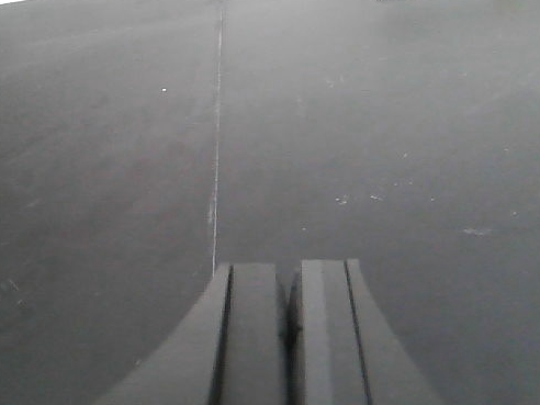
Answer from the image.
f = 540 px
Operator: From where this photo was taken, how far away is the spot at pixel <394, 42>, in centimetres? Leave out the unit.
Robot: 49.4
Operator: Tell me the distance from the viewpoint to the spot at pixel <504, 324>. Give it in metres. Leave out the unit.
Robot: 0.252
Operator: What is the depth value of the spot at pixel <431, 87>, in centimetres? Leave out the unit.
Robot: 42.2
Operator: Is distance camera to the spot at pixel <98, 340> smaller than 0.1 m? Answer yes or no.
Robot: no
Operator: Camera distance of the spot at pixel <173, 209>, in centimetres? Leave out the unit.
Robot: 35.2
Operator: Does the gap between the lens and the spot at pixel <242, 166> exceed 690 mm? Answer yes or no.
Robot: no
